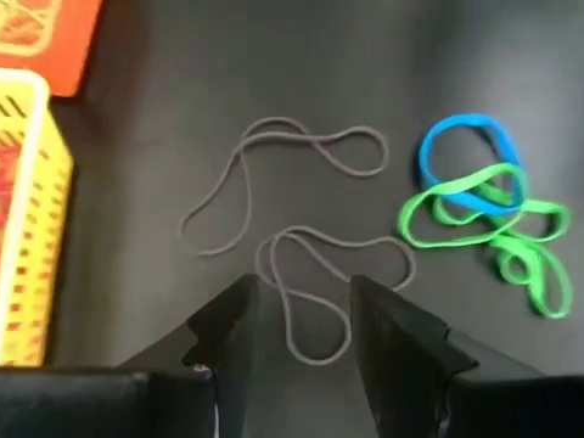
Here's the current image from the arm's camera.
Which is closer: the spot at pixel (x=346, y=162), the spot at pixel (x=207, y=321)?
The spot at pixel (x=207, y=321).
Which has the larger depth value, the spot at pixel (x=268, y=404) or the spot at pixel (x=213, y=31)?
The spot at pixel (x=213, y=31).
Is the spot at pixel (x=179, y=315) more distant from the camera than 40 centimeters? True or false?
False.
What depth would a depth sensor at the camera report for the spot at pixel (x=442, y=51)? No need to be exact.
Approximately 24 centimeters.
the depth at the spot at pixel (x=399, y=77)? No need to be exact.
Approximately 23 centimeters.
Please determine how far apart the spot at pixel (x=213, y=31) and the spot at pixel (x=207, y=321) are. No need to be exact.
Approximately 20 centimeters.
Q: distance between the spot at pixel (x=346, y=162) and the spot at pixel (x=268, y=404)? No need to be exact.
Approximately 13 centimeters.
